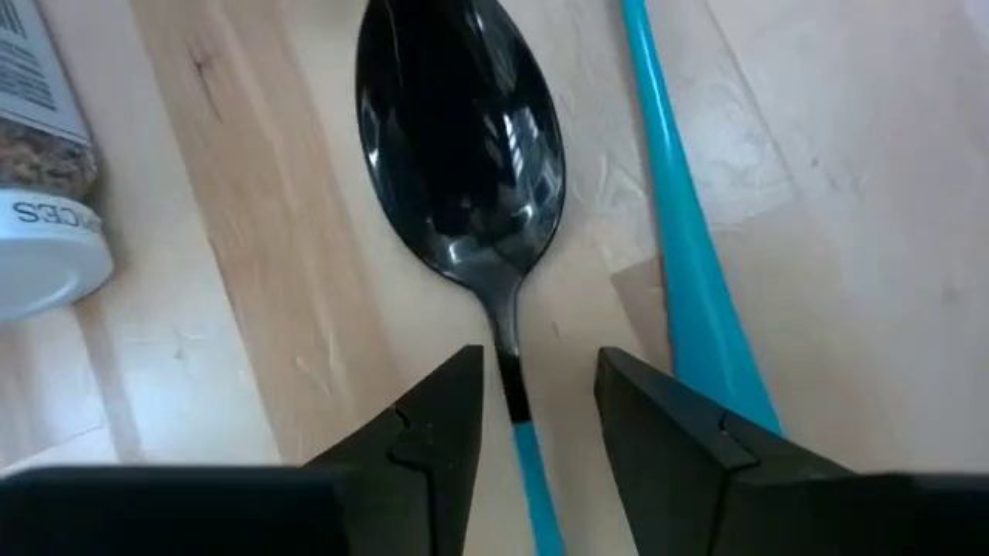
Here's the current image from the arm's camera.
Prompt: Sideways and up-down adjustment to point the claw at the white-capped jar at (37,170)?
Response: 11.4 centimeters to the left and 4.0 centimeters up, roughly.

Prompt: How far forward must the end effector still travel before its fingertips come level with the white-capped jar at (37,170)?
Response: It's 1.9 centimeters.

